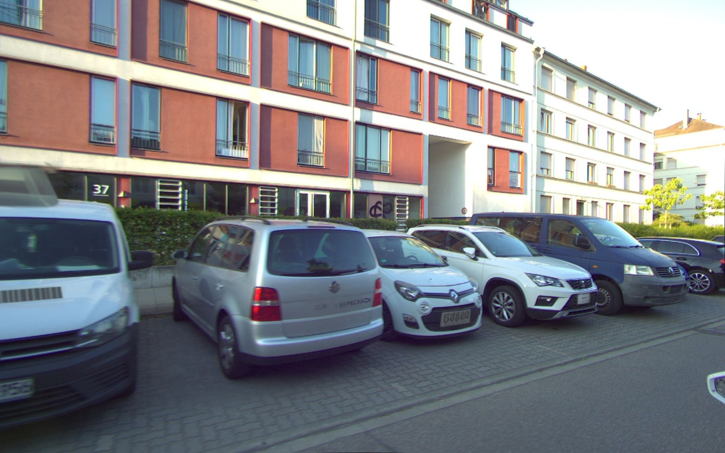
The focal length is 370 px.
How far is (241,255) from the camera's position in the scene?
3514 mm

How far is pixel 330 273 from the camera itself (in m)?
3.79

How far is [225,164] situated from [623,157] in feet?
118

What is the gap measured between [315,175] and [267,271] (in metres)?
14.8

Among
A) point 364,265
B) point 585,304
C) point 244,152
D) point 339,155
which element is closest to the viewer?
point 364,265

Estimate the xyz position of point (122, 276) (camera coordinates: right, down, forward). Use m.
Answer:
(-2.40, 0.45, 3.67)

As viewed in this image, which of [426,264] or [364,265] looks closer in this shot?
[364,265]

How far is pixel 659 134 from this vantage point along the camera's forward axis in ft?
193

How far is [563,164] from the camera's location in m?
29.3

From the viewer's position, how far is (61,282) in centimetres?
304

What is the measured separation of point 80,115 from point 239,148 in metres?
5.54

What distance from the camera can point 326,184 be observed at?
1823 centimetres

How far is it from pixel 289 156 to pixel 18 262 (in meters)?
14.4

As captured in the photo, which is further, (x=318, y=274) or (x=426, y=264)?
(x=426, y=264)

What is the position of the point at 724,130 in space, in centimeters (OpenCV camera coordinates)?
(5286, -1398, 5472)

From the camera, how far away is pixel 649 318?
6.77 metres

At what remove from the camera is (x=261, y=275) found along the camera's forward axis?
135 inches

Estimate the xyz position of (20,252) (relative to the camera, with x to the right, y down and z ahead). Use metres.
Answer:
(-3.94, 0.26, 4.25)

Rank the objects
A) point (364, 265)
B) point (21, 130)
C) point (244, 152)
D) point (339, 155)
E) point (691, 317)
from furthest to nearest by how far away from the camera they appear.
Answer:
point (339, 155) → point (244, 152) → point (21, 130) → point (691, 317) → point (364, 265)

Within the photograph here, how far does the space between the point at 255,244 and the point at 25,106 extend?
14.3 meters

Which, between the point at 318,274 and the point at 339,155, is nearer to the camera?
the point at 318,274

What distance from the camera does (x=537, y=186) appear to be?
2689 cm

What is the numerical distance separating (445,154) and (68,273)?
23483mm
